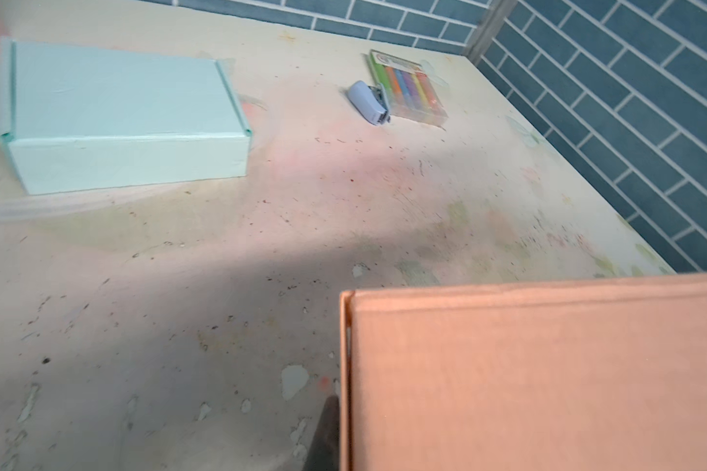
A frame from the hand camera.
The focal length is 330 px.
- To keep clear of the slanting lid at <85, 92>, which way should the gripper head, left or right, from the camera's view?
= right
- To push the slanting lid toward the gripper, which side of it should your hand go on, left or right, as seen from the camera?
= left
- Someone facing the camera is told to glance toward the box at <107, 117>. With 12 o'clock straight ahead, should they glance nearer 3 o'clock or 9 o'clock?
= 3 o'clock
